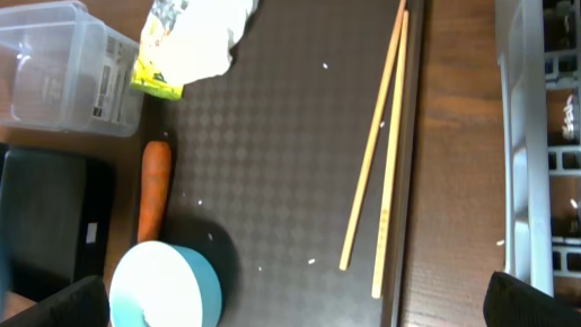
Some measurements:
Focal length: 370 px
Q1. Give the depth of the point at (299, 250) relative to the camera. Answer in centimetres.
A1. Estimated at 33.3cm.

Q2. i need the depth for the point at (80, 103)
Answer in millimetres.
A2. Estimated at 372mm.

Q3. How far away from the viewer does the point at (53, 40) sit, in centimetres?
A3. It's 49.0cm away.

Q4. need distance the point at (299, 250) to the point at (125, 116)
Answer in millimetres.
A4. About 256mm, straight-line.

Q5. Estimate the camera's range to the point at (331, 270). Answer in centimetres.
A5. The depth is 31.8cm.

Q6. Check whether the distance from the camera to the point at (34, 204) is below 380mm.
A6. No

